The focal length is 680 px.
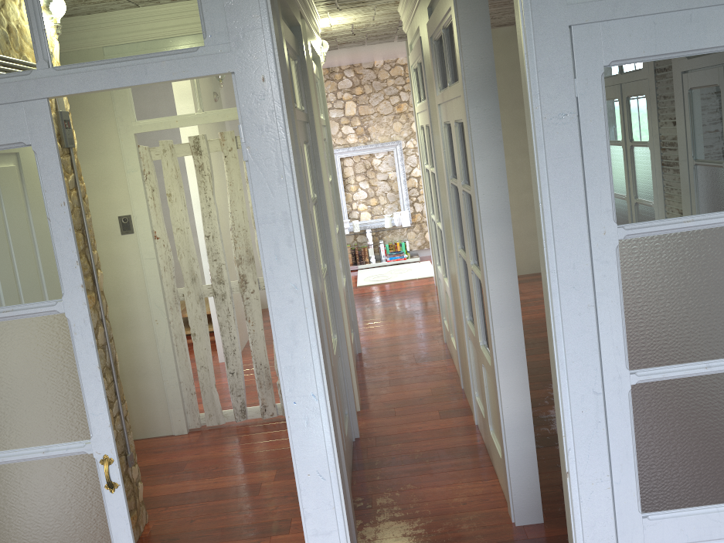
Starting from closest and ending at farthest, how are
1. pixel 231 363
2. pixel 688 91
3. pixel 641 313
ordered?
pixel 688 91 → pixel 641 313 → pixel 231 363

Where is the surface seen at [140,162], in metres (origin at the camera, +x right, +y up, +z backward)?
(-1.53, 0.75, -4.69)

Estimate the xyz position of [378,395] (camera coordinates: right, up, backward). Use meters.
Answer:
(0.13, -0.94, -5.28)

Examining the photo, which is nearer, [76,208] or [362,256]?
[76,208]

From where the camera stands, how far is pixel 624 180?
190cm

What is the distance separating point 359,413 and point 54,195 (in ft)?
11.2

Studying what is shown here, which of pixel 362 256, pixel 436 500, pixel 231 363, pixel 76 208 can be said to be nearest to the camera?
pixel 76 208

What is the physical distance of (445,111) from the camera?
12.8 feet

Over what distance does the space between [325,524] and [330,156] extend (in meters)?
4.26

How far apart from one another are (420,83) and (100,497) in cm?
406

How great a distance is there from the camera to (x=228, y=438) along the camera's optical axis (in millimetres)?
4885

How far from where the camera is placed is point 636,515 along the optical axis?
82.1 inches

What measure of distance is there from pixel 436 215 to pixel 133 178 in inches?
91.1

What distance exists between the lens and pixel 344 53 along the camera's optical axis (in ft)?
27.9

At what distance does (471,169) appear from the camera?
311 centimetres

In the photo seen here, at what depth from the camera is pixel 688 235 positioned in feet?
6.34

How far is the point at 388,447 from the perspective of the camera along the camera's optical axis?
441 centimetres

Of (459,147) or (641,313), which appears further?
(459,147)

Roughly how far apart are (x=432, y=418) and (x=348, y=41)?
4407 millimetres

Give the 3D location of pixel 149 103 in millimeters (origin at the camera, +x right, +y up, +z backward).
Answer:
(-2538, 2011, -8070)

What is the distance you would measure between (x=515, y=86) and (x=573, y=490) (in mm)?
6685

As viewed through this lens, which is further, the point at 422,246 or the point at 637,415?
the point at 422,246

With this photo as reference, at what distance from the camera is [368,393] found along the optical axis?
5.34 m
